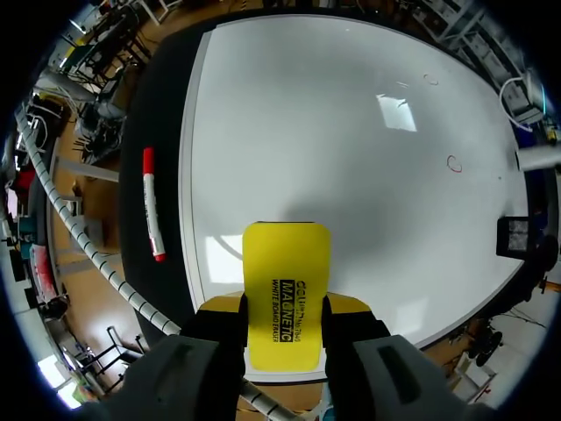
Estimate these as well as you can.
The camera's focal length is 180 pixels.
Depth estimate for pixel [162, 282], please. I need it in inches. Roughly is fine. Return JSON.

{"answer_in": 7}

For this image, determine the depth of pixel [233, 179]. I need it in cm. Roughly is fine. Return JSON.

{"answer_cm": 18}

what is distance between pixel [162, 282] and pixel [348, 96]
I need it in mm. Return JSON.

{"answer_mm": 324}

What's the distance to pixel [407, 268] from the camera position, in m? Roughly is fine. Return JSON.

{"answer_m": 0.17}

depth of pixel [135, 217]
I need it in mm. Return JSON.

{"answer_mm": 189}

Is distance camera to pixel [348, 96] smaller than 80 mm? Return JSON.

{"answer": false}

